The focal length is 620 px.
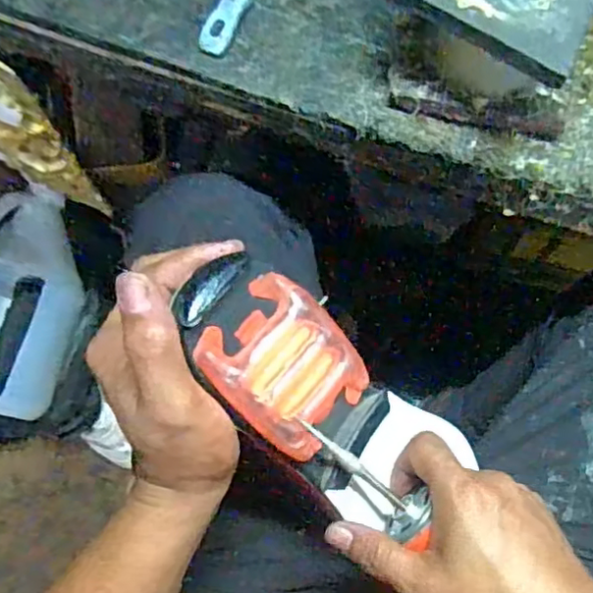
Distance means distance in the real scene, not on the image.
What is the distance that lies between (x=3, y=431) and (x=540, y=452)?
80.8 centimetres

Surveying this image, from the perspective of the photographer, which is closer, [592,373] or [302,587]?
[302,587]

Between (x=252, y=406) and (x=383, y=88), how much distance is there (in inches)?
9.35

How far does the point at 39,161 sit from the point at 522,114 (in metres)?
0.408

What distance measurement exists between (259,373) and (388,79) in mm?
229

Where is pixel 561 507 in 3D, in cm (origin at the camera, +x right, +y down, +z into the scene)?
(18.9, 15.1, 40.2)

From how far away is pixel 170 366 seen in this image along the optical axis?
0.294m

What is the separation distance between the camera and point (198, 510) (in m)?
0.330

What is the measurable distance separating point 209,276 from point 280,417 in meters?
0.077

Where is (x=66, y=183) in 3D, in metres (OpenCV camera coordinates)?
(-0.192, -0.090, 0.646)

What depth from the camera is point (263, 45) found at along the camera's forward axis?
457 millimetres

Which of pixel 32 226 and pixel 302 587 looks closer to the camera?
pixel 302 587

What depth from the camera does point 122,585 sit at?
323 millimetres

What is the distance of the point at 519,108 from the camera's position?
16.35 inches

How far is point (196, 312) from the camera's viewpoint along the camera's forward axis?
313mm

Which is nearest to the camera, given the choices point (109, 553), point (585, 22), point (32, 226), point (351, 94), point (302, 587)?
point (109, 553)

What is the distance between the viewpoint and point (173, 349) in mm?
294

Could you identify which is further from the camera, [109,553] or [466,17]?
[466,17]

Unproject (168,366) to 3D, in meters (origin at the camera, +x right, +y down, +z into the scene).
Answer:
(-0.054, 0.033, 0.293)

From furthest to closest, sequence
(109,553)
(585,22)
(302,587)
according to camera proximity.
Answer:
(302,587) > (585,22) > (109,553)

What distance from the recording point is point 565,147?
0.415 metres

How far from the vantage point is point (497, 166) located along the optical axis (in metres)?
0.421

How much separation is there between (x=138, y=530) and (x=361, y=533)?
0.112 meters
